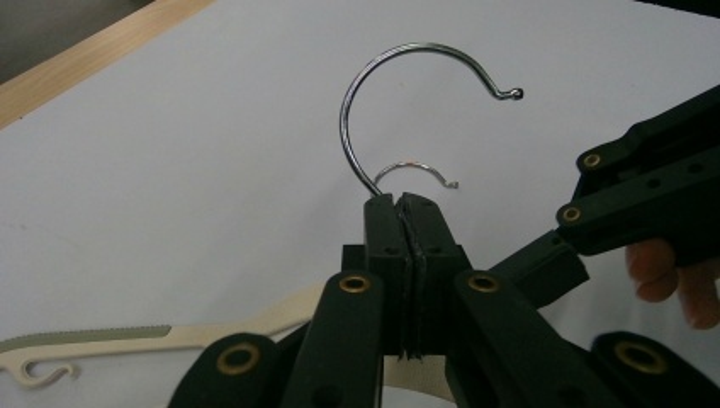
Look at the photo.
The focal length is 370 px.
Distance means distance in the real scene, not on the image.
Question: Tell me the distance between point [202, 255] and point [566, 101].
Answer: 267 mm

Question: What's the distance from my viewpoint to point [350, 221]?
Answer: 214 mm

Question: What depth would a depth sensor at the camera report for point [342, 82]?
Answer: 285 mm

